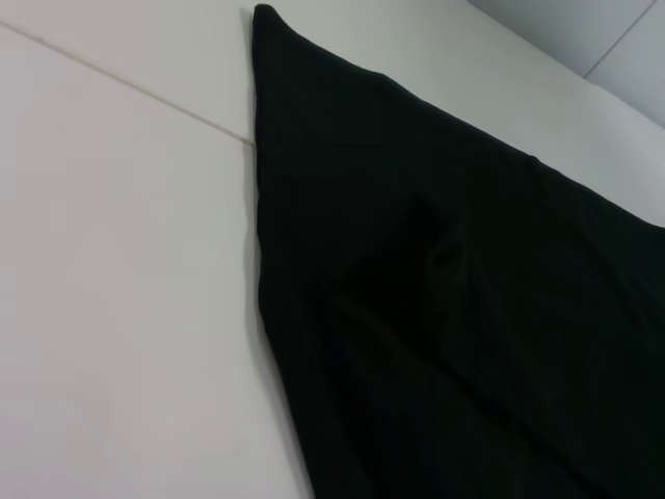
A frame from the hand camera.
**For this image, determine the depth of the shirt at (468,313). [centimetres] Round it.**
31 cm

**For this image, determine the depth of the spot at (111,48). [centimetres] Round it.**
31 cm

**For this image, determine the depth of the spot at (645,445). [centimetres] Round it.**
32 cm

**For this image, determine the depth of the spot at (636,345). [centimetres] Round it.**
39 cm

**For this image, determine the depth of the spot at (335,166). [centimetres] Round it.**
34 cm

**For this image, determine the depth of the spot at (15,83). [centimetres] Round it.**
25 cm

